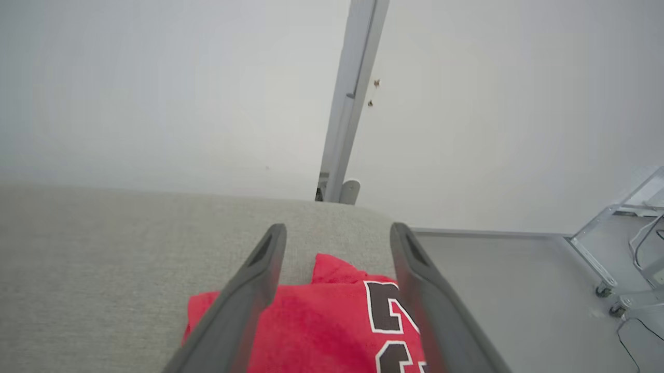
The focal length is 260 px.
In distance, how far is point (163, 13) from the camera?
12.66 inches

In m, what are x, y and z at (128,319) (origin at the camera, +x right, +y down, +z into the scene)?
(-0.178, 0.117, 0.219)

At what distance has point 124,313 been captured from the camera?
22.1cm

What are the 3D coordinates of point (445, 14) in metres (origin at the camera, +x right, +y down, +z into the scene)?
(0.212, -0.321, 0.464)

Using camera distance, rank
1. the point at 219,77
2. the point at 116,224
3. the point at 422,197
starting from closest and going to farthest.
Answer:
the point at 116,224, the point at 219,77, the point at 422,197

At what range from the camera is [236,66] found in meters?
0.38

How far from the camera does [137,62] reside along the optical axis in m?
0.35

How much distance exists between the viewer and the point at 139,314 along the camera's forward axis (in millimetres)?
224

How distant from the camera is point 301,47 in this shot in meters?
0.39

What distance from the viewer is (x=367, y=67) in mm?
494

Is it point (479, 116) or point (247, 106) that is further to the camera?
point (479, 116)

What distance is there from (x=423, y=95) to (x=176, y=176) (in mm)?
528

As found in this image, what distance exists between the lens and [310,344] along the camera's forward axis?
210 millimetres

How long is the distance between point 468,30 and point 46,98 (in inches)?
27.96

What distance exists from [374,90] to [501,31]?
27.6 cm

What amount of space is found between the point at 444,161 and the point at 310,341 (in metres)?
0.61

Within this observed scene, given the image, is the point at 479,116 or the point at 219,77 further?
the point at 479,116
